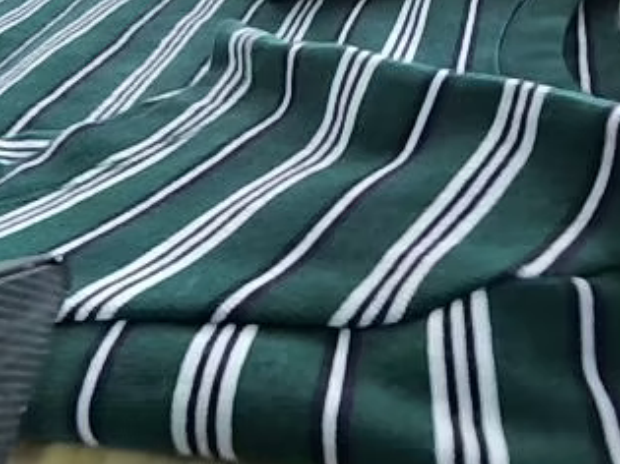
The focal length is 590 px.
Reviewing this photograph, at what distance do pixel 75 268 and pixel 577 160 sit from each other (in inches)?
3.84

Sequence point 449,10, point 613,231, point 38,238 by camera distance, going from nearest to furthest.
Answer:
1. point 613,231
2. point 38,238
3. point 449,10

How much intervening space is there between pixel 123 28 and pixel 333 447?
0.178m

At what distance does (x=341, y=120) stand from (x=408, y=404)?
0.071m

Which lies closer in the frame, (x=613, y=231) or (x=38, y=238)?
(x=613, y=231)

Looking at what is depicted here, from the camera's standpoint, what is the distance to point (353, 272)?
11.1 cm

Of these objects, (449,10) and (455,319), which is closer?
(455,319)

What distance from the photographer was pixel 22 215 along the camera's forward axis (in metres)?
0.128

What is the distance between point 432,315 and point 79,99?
0.134 metres

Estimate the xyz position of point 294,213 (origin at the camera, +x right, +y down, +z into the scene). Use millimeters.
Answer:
(-3, -4, 125)

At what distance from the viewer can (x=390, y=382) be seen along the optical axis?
0.097 meters

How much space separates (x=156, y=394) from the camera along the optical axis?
10.1 cm

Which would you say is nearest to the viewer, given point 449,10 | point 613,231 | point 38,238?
point 613,231

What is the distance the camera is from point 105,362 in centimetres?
10.6

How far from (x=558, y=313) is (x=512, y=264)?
0.038 ft

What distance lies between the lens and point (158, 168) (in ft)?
0.478

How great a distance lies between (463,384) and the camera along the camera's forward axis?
0.096 m

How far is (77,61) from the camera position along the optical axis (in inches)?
7.92

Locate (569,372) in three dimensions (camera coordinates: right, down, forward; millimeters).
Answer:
(42, 23, 95)

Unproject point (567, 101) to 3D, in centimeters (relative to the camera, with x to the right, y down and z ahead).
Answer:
(4.8, -2.5, 10.8)

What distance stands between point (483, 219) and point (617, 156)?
0.027m

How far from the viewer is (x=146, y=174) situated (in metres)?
0.144

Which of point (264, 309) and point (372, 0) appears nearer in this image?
point (264, 309)
